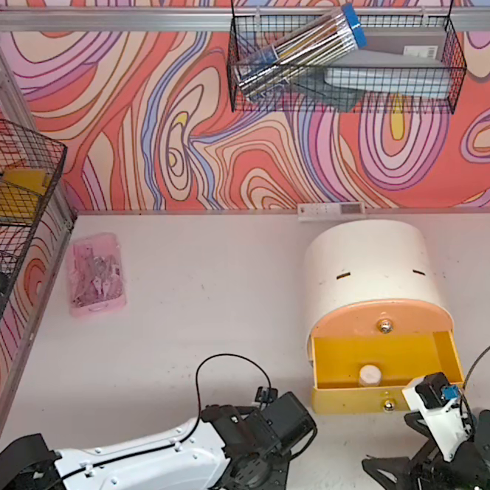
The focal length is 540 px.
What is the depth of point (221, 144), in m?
1.130
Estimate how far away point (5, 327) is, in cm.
102.3
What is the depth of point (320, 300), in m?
0.838
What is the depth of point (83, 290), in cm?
107.5
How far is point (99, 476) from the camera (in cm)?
47.2
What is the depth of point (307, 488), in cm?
84.8
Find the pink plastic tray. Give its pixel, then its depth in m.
(97, 287), 1.073 m
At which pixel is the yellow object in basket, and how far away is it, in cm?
(17, 197), 79.6 cm
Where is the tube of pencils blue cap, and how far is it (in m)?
(280, 62), 0.815 m
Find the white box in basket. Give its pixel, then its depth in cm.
(390, 62), 90.1 cm
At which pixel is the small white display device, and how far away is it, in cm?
(305, 212), 121.4 cm
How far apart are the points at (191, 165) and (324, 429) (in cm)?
62.1
